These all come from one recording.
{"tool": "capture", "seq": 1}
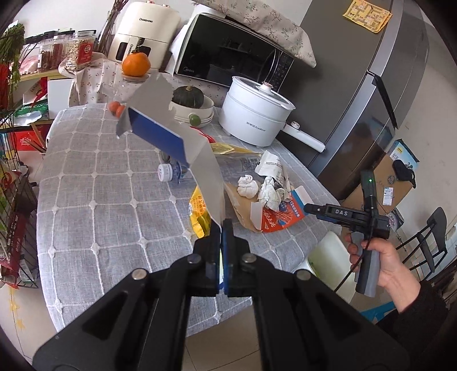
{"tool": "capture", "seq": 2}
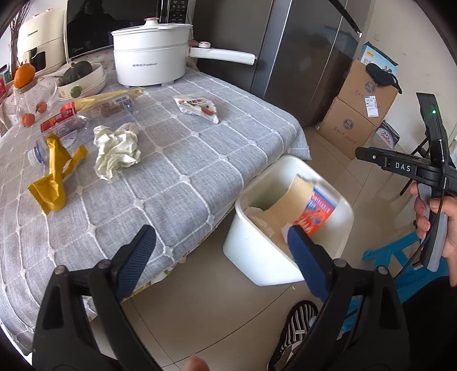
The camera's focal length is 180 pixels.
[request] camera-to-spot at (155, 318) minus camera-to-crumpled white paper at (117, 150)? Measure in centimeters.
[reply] 11.8
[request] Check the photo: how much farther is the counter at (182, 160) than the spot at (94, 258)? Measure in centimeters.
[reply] 11.2
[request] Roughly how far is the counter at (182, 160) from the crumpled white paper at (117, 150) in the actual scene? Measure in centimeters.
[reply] 9.8
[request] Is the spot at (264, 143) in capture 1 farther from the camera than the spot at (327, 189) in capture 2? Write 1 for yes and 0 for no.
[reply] 1
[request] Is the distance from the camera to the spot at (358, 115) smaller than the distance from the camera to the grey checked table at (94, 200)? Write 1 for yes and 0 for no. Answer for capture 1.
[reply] 0
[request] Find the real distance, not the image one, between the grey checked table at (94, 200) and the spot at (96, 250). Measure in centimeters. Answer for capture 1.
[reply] 8.6
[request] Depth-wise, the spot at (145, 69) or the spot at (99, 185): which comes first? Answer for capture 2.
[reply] spot at (99, 185)
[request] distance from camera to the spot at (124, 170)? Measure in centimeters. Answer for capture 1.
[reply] 29.7
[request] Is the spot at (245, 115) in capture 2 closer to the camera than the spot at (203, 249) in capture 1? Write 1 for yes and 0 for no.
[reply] 0
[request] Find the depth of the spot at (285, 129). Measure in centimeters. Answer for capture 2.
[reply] 35.1
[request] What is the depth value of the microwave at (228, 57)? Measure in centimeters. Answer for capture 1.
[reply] 52.7
